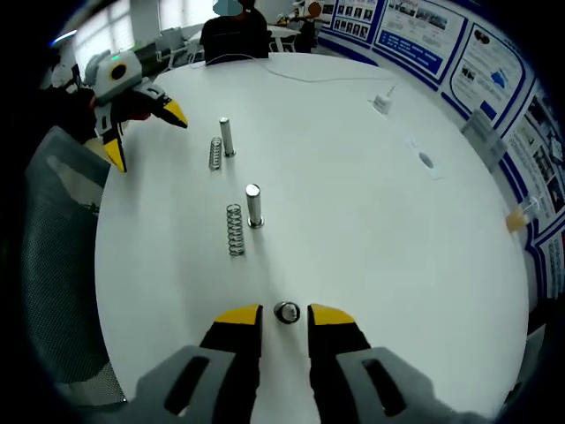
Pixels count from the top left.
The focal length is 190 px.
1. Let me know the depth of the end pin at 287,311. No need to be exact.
0.16 meters
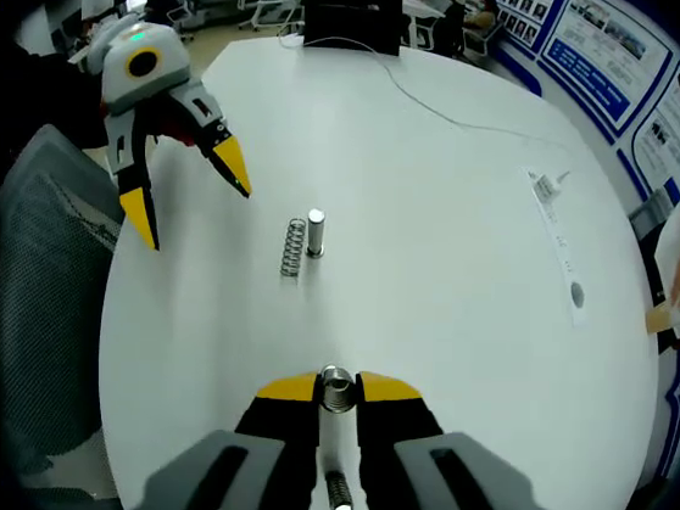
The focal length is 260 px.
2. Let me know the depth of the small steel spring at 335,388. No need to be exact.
0.11 meters
